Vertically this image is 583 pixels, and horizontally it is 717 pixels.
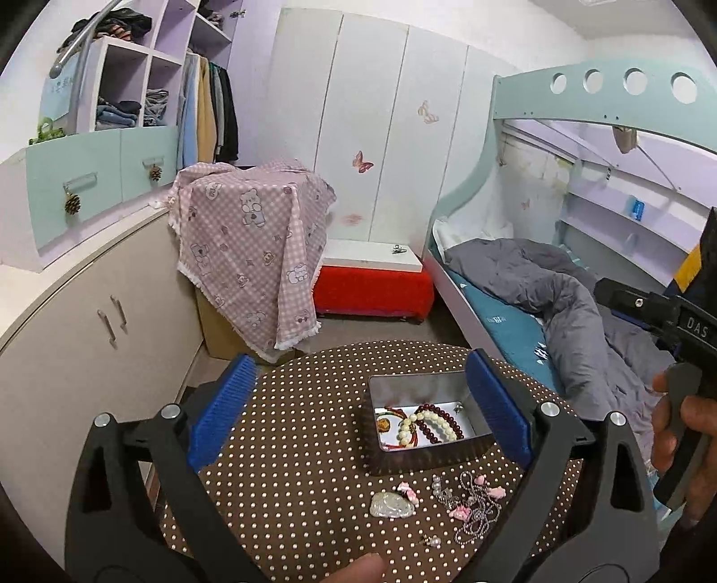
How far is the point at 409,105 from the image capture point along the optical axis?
138.3 centimetres

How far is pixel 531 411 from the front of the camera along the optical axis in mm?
65

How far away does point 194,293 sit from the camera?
3.423 feet

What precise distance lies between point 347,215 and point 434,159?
2.092ft

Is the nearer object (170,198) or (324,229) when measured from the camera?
(170,198)

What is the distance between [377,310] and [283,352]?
624 mm

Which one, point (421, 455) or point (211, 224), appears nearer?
point (421, 455)

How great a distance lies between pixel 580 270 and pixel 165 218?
2003 mm

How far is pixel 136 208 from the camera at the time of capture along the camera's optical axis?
686 millimetres

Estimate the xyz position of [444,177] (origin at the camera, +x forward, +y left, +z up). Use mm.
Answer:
(1608, -529, 624)

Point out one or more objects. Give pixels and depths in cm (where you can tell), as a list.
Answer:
- brown polka-dot cloth (296,449): 25.2 cm
- open metal tin (395,386): 29.7 cm
- red bench (372,287): 151.0 cm
- pink checked cloth (251,238): 91.8 cm
- dark red bead bracelet (442,415)
- grey quilt (560,292): 95.8 cm

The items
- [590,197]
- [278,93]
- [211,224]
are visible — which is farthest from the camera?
[590,197]

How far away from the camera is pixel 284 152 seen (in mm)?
1445

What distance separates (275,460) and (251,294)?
83.5 centimetres

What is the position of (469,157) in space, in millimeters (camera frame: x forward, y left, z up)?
(1551, -693, 764)

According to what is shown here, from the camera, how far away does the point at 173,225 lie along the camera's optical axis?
2.625 ft

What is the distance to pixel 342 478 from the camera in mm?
229

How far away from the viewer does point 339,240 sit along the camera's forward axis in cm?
171.4
